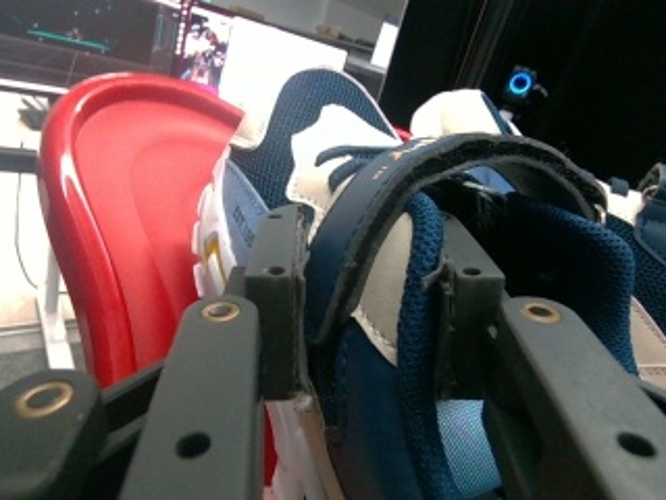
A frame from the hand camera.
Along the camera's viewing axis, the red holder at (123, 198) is 0.193 meters out.
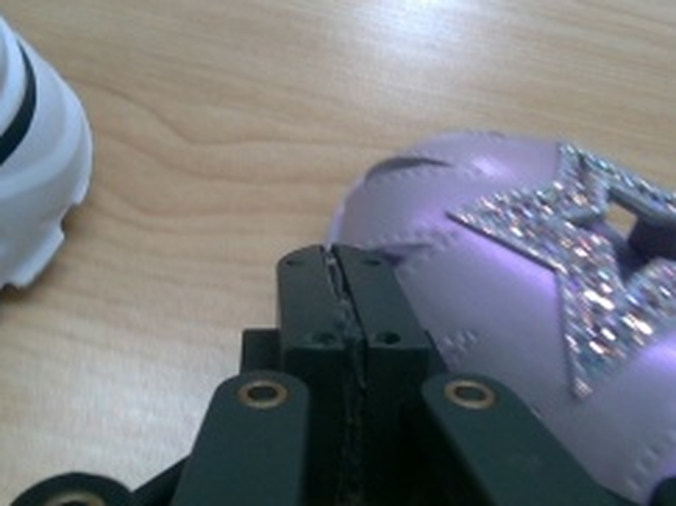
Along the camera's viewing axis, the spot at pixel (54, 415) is 0.111 meters out.
